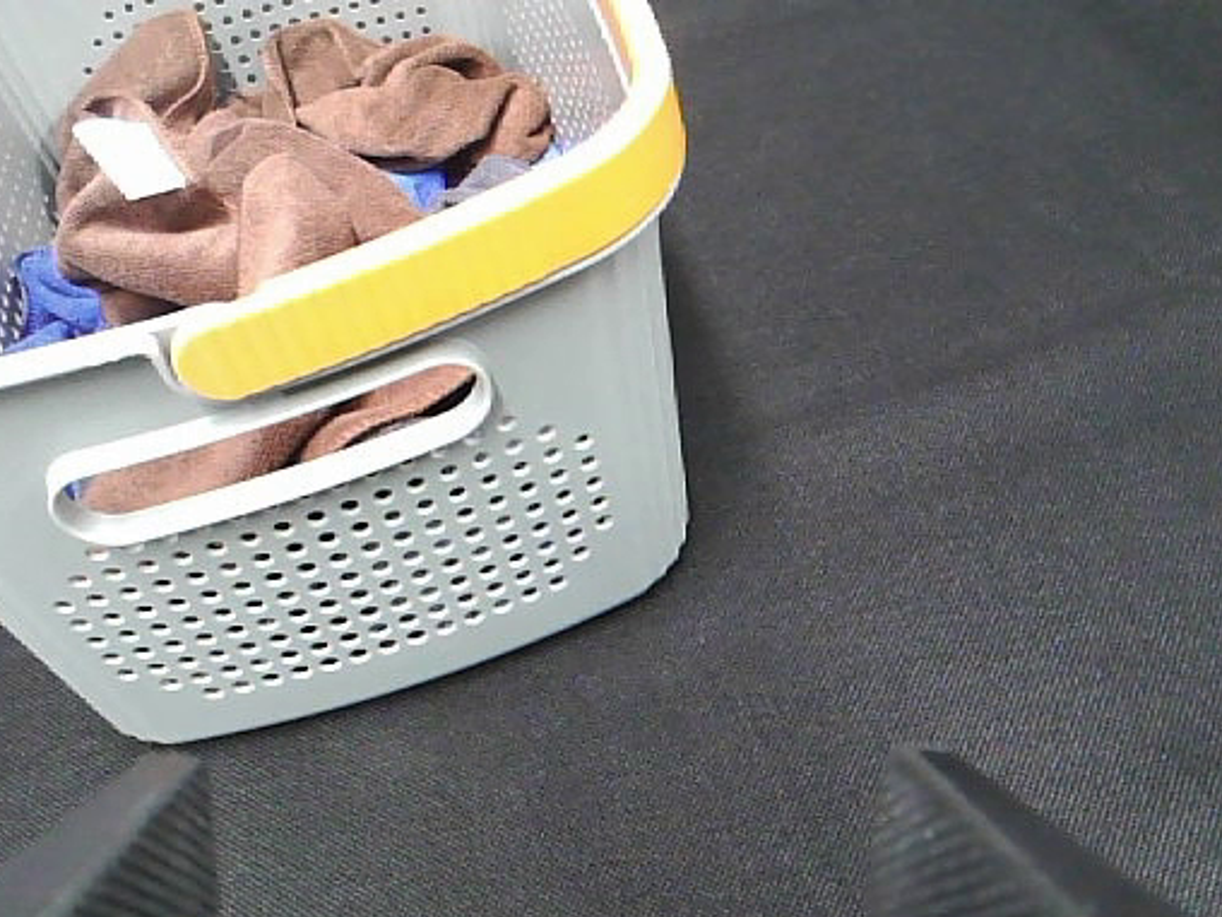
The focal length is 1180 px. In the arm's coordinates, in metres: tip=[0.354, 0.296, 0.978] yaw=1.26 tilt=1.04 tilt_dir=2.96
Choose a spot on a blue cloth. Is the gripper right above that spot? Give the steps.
Blue cloth: at (46, 294)
Going straight down, the gripper lands: below the picture
Error right in the picture ≈ -0.240 m
Error up in the picture ≈ 0.328 m
Picture right, in the arm's axes = (cos(yaw), sin(yaw)) = (cos(1.26), sin(1.26)) = (0.306, 0.952)
Picture up, in the arm's axes = (-sin(yaw), cos(yaw)) = (-0.952, 0.306)
Move = error right × picture right + error up × picture up = -0.240 × (0.306, 0.952) + 0.328 × (-0.952, 0.306) = (-0.386, -0.128) m
Goal = tip + move = (0.354, 0.296) + (-0.386, -0.128) = (-0.032, 0.168) m
Length of the move = √((-0.386)² + (-0.128)²) = 0.407 m
Lined up (within 0.02 m)? 0.407 ≥ 0.02, so no
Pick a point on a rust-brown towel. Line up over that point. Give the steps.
Rust-brown towel: at (292, 169)
Going straight down, the gripper lands: below the picture
Error right in the picture ≈ -0.109 m
Error up in the picture ≈ 0.301 m
Picture right, in the arm's axes = (cos(yaw), sin(yaw)) = (cos(1.26), sin(1.26)) = (0.306, 0.952)
Picture up, in the arm's axes = (-sin(yaw), cos(yaw)) = (-0.952, 0.306)
Move = error right × picture right + error up × picture up = -0.109 × (0.306, 0.952) + 0.301 × (-0.952, 0.306) = (-0.320, -0.012) m
Goal = tip + move = (0.354, 0.296) + (-0.320, -0.012) = (0.034, 0.284) m
Length of the move = √((-0.320)² + (-0.012)²) = 0.320 m
Lined up already (within 0.02 m)? 0.320 ≥ 0.02, so no
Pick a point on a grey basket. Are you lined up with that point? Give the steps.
Grey basket: at (354, 590)
Going straight down, the gripper lands: below the picture
Error right in the picture ≈ -0.095 m
Error up in the picture ≈ 0.167 m
Picture right, in the arm's axes = (cos(yaw), sin(yaw)) = (cos(1.26), sin(1.26)) = (0.306, 0.952)
Picture up, in the arm's axes = (-sin(yaw), cos(yaw)) = (-0.952, 0.306)
Move = error right × picture right + error up × picture up = -0.095 × (0.306, 0.952) + 0.167 × (-0.952, 0.306) = (-0.188, -0.039) m
Goal = tip + move = (0.354, 0.296) + (-0.188, -0.039) = (0.166, 0.257) m
Length of the move = √((-0.188)² + (-0.039)²) = 0.192 m
Lined up (within 0.02 m)? 0.192 ≥ 0.02, so no
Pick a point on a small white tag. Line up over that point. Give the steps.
Small white tag: at (123, 157)
Going straight down, the gripper lands: below the picture
Error right in the picture ≈ -0.158 m
Error up in the picture ≈ 0.289 m
Picture right, in the arm's axes = (cos(yaw), sin(yaw)) = (cos(1.26), sin(1.26)) = (0.306, 0.952)
Picture up, in the arm's axes = (-sin(yaw), cos(yaw)) = (-0.952, 0.306)
Move = error right × picture right + error up × picture up = -0.158 × (0.306, 0.952) + 0.289 × (-0.952, 0.306) = (-0.323, -0.062) m
Goal = tip + move = (0.354, 0.296) + (-0.323, -0.062) = (0.031, 0.234) m
Length of the move = √((-0.323)² + (-0.062)²) = 0.329 m
Lined up already (within 0.02 m)? 0.329 ≥ 0.02, so no
